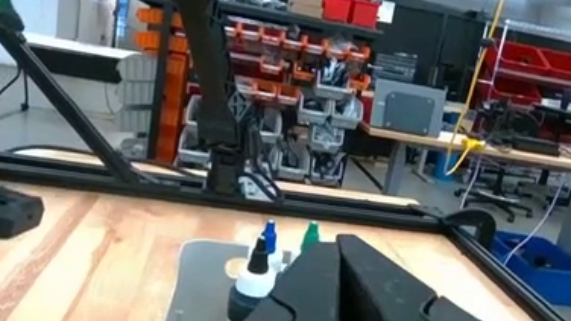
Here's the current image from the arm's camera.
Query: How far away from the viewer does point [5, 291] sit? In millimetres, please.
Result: ~436 millimetres
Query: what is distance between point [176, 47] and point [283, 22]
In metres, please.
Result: ~0.586 metres
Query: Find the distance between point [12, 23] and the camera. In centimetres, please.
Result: ~34.8 centimetres
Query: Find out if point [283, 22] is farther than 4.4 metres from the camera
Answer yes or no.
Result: No
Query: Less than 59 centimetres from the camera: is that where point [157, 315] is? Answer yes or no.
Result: Yes
